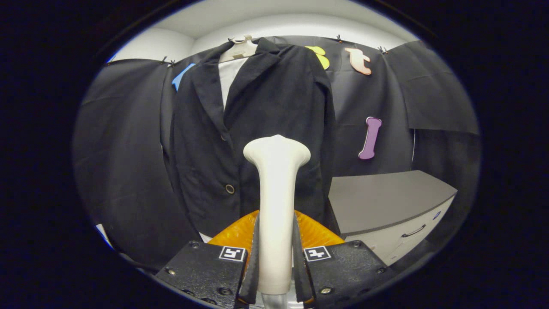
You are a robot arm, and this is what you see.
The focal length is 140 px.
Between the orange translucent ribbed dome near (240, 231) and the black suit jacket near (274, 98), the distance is 270 millimetres.
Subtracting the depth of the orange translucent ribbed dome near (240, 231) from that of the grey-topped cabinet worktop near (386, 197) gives 173 millimetres.
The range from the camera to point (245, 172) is 268 millimetres.
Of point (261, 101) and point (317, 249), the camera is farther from point (261, 101).
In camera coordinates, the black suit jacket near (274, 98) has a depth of 265 millimetres.
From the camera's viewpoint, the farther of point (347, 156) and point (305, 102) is point (347, 156).
